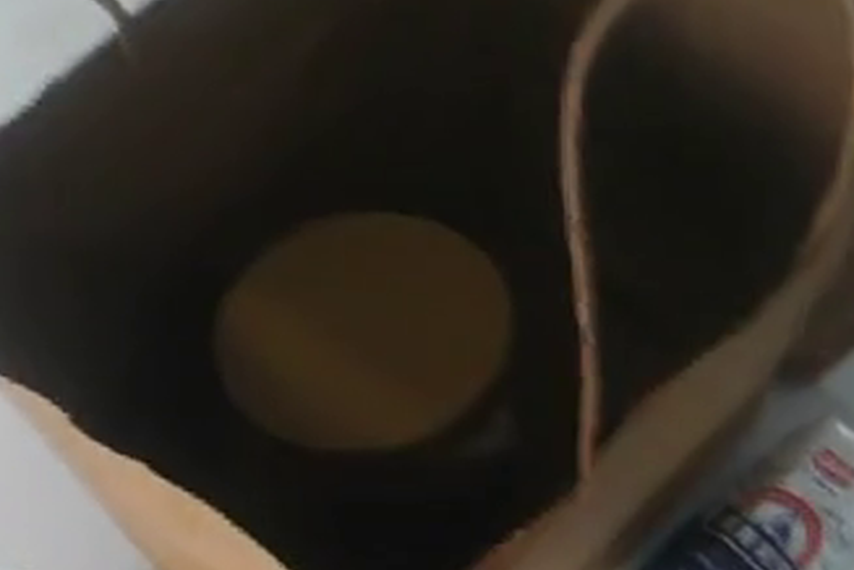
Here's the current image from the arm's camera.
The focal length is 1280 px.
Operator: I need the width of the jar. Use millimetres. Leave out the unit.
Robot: 93
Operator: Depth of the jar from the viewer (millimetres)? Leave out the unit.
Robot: 394
